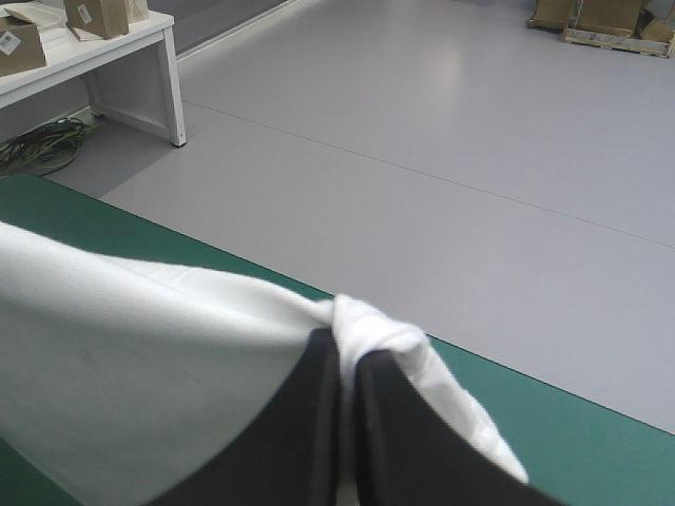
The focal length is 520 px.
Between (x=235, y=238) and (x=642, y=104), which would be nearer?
(x=235, y=238)

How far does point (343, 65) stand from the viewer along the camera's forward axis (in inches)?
127.66

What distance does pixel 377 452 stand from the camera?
0.07 metres

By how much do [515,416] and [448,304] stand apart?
1033 mm

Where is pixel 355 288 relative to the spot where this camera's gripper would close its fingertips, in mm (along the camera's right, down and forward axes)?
(61, 162, 1564)

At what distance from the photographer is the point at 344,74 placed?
314.0cm

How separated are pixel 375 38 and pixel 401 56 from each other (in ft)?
1.15

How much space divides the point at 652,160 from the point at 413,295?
63.23 inches

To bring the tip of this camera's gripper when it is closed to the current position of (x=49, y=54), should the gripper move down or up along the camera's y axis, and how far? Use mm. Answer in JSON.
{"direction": "up", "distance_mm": 636}

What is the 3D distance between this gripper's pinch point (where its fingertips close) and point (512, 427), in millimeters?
566

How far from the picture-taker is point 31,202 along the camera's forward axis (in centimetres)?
89.3

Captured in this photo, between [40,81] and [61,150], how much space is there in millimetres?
646

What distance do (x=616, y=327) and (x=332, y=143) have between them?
1409mm

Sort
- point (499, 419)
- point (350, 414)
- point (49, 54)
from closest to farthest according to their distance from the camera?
1. point (350, 414)
2. point (499, 419)
3. point (49, 54)

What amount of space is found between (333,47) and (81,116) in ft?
5.42

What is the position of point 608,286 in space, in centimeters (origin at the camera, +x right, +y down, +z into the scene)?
(91.2, 19.4, 176.6)

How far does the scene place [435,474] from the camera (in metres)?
0.07

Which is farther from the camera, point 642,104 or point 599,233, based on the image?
point 642,104

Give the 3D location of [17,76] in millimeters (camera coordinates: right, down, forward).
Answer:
(-1010, -482, 1663)

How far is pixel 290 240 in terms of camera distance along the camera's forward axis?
1.87m

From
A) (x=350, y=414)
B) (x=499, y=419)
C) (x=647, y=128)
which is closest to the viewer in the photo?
(x=350, y=414)

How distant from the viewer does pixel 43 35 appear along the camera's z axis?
185.0cm

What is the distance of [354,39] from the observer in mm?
3624

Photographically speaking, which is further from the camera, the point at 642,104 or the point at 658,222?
the point at 642,104

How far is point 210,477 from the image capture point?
0.07 m

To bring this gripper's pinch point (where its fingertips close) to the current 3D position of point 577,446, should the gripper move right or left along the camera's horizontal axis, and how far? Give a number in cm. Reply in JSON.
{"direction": "right", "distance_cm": 27.3}

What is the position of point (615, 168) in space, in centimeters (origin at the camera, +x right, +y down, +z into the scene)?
(129.1, -28.0, 243.5)
